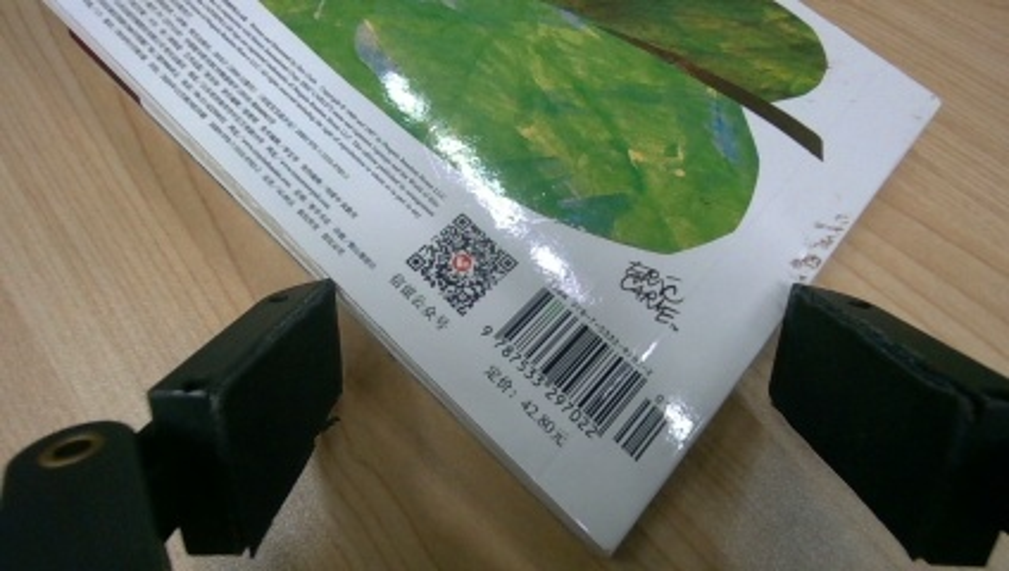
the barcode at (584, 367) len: 2.3 cm
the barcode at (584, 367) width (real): 1.1 cm
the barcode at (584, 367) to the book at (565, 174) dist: 3.7 cm
